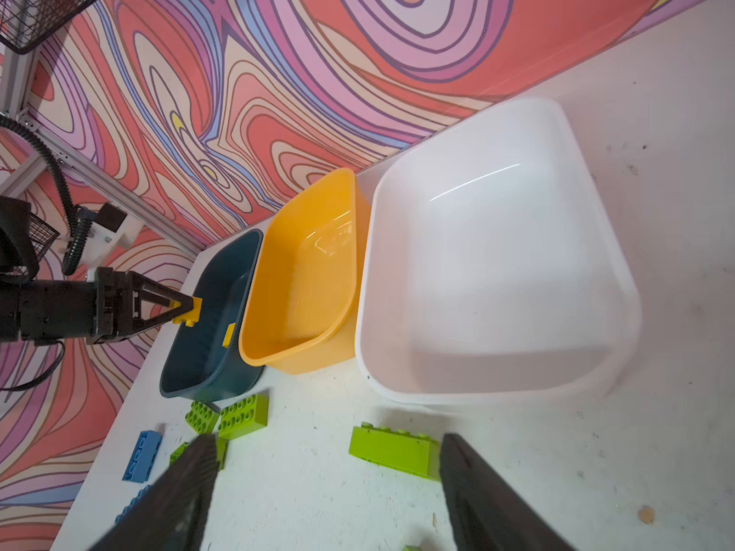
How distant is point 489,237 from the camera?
0.305 m

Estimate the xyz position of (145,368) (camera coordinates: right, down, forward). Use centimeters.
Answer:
(-48.5, 19.2, 61.3)

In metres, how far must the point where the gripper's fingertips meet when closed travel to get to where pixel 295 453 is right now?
0.245

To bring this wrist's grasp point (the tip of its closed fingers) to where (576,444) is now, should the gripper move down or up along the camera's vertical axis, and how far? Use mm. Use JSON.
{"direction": "down", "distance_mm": 43}

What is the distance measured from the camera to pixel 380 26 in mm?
390

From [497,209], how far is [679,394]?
178mm

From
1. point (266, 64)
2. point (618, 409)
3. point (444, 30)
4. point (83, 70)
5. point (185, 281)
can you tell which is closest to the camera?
point (618, 409)

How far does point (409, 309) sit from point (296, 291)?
189mm

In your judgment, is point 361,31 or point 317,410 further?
point 361,31

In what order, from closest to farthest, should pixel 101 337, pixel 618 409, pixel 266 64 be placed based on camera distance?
pixel 618 409
pixel 101 337
pixel 266 64

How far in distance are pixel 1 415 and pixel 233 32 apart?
2.461 ft

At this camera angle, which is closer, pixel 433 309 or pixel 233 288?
pixel 433 309

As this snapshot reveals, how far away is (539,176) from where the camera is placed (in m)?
0.308

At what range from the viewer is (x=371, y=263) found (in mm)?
283

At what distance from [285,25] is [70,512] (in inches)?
33.10

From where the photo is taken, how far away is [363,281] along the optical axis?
27.3 centimetres

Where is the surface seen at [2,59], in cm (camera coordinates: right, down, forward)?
(-65.6, -36.8, 46.6)

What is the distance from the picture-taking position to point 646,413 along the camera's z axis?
7.66 inches

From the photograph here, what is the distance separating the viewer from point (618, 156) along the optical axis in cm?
28.5

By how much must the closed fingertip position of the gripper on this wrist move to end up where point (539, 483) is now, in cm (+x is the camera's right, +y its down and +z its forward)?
(11.5, 6.5, 10.7)

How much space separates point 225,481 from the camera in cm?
33.0

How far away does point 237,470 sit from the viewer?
1.080 feet

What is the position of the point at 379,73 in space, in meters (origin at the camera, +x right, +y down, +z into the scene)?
(0.013, -0.260, 0.431)

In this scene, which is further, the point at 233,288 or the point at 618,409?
the point at 233,288

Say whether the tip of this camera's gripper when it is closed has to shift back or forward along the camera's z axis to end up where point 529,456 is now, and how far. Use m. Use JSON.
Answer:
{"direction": "forward", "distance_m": 0.116}

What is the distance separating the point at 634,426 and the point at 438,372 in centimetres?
11.4

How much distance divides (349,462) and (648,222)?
28.0cm
